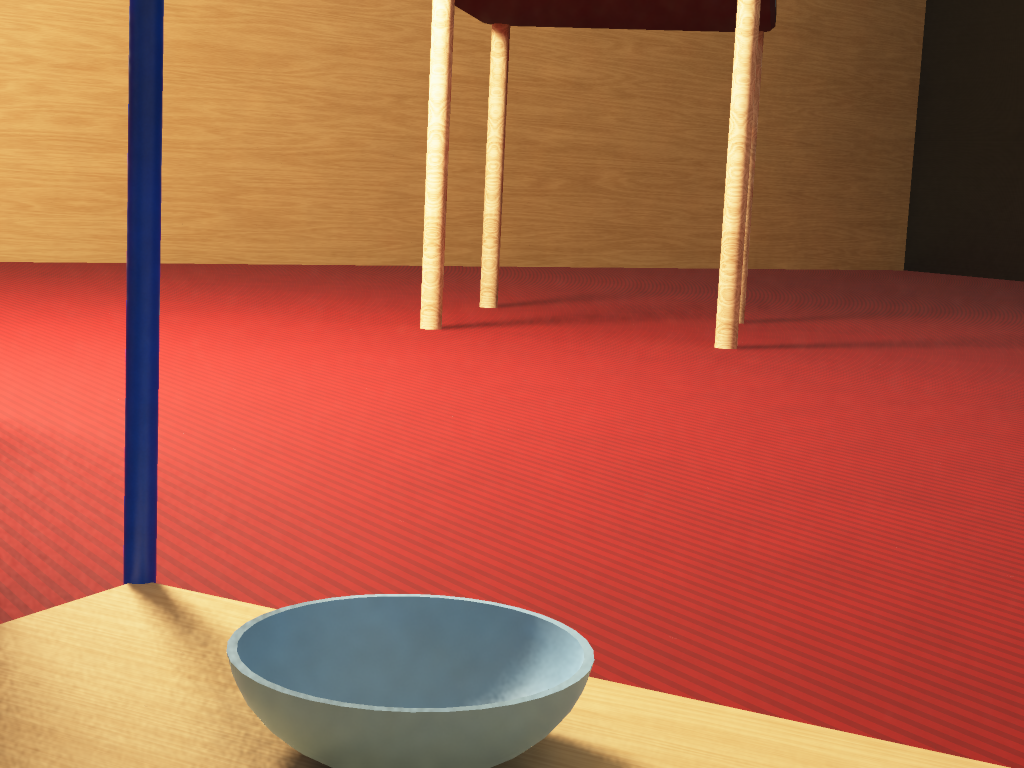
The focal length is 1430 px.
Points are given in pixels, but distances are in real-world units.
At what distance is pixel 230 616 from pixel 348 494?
0.297 meters

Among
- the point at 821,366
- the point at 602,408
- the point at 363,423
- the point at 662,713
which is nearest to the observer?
the point at 662,713

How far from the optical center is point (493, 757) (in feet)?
1.300

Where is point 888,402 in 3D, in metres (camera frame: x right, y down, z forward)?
(0.359, 0.018, 1.364)

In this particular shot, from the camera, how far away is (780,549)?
76.9cm

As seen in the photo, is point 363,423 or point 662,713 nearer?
point 662,713

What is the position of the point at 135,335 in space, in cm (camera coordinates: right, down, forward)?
(-15.3, -2.0, 58.1)

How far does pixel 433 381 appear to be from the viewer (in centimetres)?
136.0

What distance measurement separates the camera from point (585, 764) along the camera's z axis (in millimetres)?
430

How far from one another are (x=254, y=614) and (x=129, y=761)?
0.482ft

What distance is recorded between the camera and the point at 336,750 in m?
0.388

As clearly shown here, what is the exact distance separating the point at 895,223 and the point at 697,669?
377.4cm

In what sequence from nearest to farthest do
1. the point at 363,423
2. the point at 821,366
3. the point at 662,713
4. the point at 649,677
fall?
the point at 662,713 → the point at 649,677 → the point at 363,423 → the point at 821,366

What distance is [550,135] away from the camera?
341.5cm

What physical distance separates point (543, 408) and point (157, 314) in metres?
0.664

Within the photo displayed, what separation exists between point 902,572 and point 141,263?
410 millimetres

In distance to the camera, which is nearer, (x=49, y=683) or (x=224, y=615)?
(x=49, y=683)

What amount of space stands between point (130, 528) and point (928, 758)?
0.328 metres

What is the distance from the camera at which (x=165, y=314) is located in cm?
187.6

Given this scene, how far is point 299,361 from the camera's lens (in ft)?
4.793

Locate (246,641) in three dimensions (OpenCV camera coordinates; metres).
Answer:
(-0.081, 0.079, 0.436)

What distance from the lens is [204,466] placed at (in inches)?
36.04
